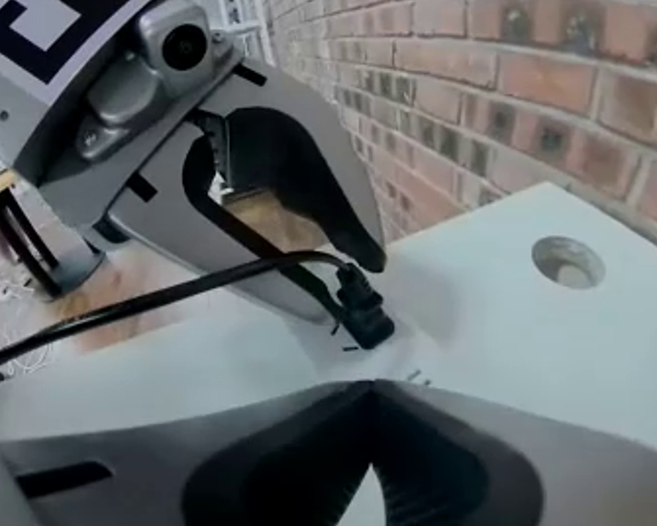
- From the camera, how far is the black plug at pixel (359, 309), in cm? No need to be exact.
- 13 centimetres, roughly.
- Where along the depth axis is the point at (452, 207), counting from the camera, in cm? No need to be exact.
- About 45 centimetres.
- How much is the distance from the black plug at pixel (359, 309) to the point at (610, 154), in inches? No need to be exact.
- About 10 inches apart.
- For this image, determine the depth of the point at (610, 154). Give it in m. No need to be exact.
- Approximately 0.18 metres.
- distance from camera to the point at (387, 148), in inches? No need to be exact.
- Estimated at 24 inches.
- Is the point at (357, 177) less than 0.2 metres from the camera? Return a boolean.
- True
